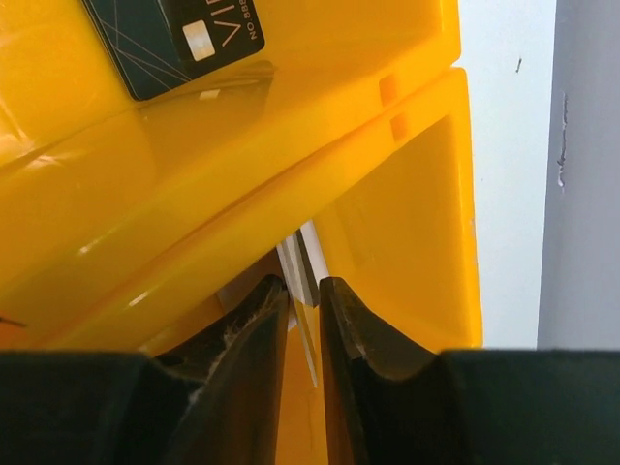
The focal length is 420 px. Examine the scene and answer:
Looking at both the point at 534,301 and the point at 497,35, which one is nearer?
the point at 497,35

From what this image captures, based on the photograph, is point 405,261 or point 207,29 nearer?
point 207,29

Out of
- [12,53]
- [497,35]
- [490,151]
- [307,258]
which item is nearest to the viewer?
[12,53]

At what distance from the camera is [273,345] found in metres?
0.10

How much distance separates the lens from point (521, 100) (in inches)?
13.23

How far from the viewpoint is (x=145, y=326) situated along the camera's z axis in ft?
0.24

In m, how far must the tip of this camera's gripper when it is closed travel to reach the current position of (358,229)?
0.04

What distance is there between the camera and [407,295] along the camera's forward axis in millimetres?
178

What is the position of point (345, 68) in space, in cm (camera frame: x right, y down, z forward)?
(0.9, -4.2, 10.6)

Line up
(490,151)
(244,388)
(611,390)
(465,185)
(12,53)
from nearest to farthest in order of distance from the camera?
(611,390) < (244,388) < (12,53) < (465,185) < (490,151)

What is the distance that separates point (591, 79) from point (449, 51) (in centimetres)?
36.9

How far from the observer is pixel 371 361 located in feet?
0.23

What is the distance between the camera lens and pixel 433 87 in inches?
4.28

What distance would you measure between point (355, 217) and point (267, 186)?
0.317ft

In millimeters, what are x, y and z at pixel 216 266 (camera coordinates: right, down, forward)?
(-17, 6, 78)

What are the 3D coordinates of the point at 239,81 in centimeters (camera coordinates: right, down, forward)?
(-2.2, -4.8, 13.2)

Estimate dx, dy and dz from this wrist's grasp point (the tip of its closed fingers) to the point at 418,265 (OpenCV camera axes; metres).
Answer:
(0.045, -0.005, 0.013)

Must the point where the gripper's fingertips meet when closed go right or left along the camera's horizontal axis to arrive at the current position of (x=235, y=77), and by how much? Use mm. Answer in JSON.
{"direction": "left", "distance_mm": 22}

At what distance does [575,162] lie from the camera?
0.43m

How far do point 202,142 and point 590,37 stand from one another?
42.9 cm

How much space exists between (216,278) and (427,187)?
3.39 inches

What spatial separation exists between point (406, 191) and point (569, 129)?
1.210 feet

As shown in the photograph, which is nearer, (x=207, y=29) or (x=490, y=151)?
(x=207, y=29)

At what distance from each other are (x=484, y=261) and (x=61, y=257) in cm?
34.7

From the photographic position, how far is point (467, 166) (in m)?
0.13

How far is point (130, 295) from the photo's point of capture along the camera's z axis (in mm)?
69

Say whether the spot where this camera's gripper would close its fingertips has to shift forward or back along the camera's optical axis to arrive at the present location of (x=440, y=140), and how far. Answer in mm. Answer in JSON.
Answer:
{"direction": "back", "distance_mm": 23}
